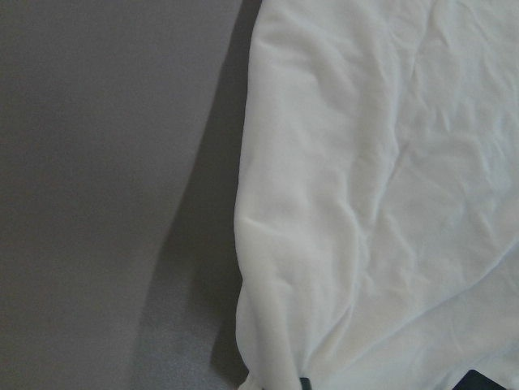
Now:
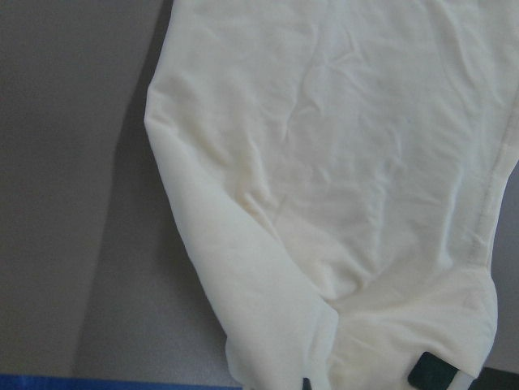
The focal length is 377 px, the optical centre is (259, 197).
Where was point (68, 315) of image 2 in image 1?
out of view
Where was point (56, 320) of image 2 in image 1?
out of view
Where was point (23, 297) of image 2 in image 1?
out of view
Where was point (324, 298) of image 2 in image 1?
out of view
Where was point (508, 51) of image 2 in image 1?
out of view
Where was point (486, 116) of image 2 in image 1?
out of view
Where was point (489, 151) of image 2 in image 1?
out of view
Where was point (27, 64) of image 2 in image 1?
out of view
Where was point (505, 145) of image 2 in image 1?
out of view
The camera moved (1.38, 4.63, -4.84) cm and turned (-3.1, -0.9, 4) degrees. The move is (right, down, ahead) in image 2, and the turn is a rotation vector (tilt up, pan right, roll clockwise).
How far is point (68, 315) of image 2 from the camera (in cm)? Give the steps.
Match in image 1: out of view, so can't triangulate
Depth by eye: about 20.6 cm
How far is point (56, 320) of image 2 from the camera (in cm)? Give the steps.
Match in image 1: out of view, so can't triangulate
Depth by eye: about 20.4 cm
